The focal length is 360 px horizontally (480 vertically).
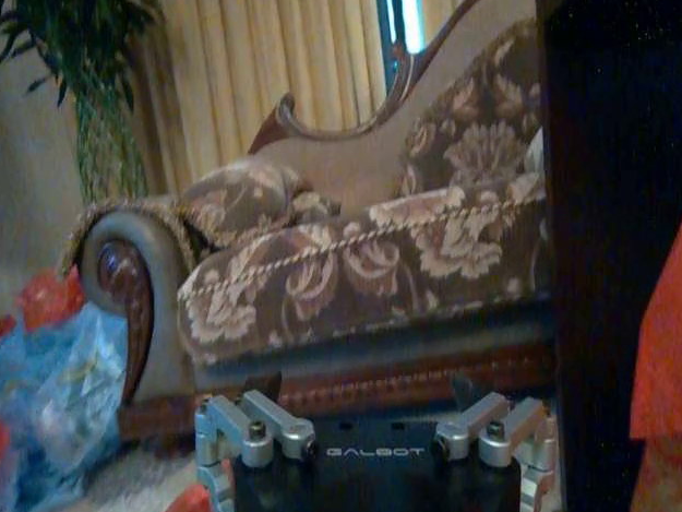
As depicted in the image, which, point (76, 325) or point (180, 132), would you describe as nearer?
point (76, 325)

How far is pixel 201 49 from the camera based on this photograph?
8.384ft

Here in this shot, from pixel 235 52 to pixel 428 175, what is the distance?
1.764 m

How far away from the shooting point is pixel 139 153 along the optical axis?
8.750 feet

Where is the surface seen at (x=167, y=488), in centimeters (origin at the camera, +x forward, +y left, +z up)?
(100.0, 49.3, -49.6)

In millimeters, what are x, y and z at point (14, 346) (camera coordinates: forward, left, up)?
(1287, 1181, -246)

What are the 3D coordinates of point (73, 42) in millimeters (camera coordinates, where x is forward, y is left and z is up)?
(2222, 1656, 993)

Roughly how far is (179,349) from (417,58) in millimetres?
1493

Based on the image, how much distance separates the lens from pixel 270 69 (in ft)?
8.151

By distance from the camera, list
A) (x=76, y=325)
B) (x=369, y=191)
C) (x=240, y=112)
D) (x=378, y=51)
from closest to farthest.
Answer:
1. (x=76, y=325)
2. (x=369, y=191)
3. (x=378, y=51)
4. (x=240, y=112)

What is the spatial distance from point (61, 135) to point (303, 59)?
1.620m

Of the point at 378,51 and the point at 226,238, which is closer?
the point at 226,238

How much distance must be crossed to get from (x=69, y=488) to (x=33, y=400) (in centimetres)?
23.8

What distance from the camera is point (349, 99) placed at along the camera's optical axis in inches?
93.32

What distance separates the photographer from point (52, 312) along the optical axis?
1.337m

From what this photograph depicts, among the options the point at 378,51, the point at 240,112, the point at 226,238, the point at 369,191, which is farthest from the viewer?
the point at 240,112

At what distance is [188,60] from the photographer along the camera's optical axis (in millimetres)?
2578

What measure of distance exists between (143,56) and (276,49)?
1.020m

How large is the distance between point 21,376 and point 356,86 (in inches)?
79.15

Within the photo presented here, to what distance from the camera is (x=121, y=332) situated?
1221 mm

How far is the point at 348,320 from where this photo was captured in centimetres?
86.8

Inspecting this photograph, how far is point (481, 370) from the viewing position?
921mm

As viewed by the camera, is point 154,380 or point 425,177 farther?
point 425,177
